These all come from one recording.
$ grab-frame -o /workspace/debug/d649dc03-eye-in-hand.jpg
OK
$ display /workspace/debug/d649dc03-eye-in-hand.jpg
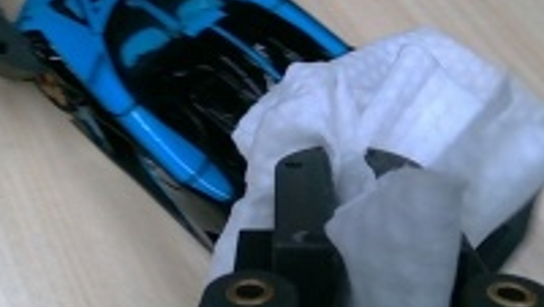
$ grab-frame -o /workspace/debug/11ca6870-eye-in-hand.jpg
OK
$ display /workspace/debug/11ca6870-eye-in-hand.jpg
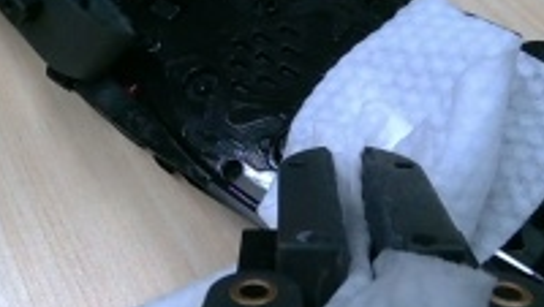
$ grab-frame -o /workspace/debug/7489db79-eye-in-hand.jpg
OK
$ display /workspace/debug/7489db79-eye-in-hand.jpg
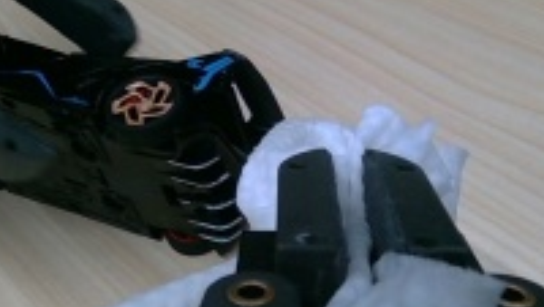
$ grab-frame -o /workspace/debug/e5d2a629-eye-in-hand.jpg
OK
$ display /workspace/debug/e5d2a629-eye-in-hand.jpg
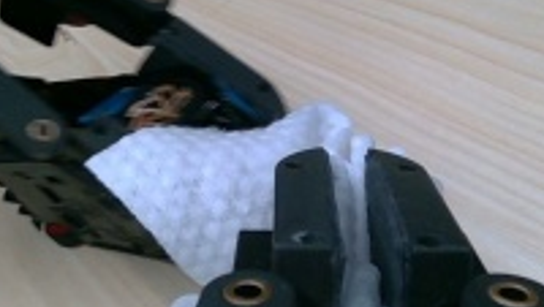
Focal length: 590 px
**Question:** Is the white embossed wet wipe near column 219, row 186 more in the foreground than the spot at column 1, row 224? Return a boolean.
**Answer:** true

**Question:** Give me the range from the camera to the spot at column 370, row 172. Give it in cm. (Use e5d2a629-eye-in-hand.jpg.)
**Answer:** around 10.7 centimetres

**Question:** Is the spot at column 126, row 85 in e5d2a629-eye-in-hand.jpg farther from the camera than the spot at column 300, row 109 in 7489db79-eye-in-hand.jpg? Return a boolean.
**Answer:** false

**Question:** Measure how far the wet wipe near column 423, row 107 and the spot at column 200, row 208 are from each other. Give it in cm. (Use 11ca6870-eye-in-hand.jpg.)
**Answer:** around 7.6 centimetres

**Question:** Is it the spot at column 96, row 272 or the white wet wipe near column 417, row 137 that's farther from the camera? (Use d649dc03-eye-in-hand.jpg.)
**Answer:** the spot at column 96, row 272

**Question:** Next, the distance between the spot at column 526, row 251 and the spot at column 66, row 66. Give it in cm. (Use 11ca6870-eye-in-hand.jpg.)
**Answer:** around 10.9 centimetres

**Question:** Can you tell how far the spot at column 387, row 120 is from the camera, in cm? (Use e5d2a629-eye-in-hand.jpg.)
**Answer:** around 22.7 centimetres

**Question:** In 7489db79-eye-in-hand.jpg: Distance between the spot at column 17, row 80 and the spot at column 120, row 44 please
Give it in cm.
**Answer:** around 3.4 centimetres

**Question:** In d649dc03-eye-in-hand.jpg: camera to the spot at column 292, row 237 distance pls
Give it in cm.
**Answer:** around 7.7 centimetres

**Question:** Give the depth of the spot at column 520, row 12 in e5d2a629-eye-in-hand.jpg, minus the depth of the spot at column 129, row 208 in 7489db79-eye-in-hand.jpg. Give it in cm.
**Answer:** 5.6 centimetres

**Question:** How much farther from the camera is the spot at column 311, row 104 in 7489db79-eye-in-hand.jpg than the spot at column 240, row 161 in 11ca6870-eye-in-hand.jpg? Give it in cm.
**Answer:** 10.9 centimetres

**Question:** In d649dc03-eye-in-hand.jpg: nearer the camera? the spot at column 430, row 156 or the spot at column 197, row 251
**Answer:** the spot at column 430, row 156

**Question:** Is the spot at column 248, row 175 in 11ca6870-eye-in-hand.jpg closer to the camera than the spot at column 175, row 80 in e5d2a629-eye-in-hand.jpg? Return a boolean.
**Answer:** true

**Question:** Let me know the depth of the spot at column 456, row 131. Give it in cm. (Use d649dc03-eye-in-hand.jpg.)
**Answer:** around 9.4 centimetres

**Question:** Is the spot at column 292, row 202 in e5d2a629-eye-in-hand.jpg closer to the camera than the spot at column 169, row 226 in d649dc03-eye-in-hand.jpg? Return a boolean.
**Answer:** true

